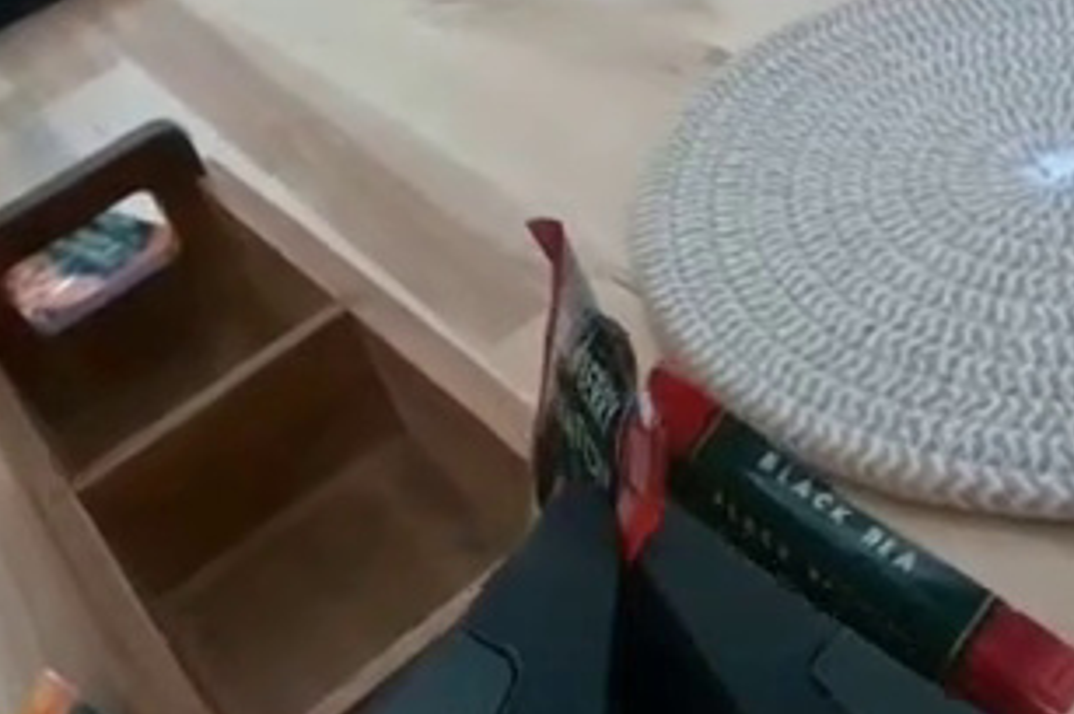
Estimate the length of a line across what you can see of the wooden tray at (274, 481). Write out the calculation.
True span ≈ 7.6 cm
Opposite edges: (53, 534), (414, 326)
Apparent span = sqrt((414 - 53)^2 + (534 - 326)^2) = 417 px
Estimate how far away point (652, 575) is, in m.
0.086
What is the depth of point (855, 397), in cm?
23.0
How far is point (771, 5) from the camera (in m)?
0.366
